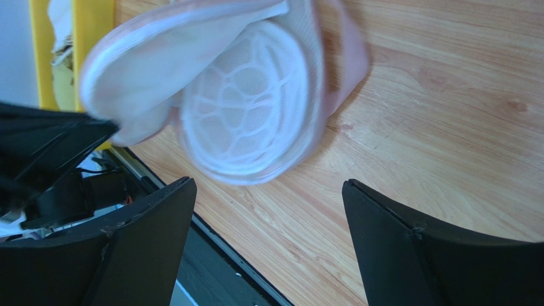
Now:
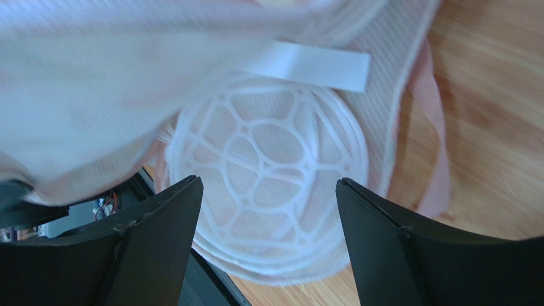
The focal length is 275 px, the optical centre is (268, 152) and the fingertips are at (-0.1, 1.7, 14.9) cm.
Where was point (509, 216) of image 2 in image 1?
[379, 112]
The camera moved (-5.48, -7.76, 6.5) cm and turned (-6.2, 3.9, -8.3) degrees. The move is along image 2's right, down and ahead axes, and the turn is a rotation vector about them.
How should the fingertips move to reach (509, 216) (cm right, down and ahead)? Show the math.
Match in image 1: (379, 112)
Lens distortion: small
Corrected for the turn = (379, 112) rotated by (6.2, -3.9, 8.3) degrees = (366, 98)
Shift in x = 366 - 509 = -143 px
Pixels from centre = 366 - 268 = 98 px
Depth = (focal length * move right - pixels from centre * move ahead) / shift = (275 * (-5.48) - 98 * 6.5) / (-143) = (-1507 - 637) / (-143) = -2144 / (-143) = 15.0 cm
Right of the camera ~ 13.3 cm
Down from the camera ~ 3.6 cm
Offset = (right, down, depth) - fingertips = (13.3, 3.6, 15.0) - (-0.1, 1.7, 14.9) = (13.4, 1.9, 0.1) cm
If I closed now, would that point be between the fingertips? no
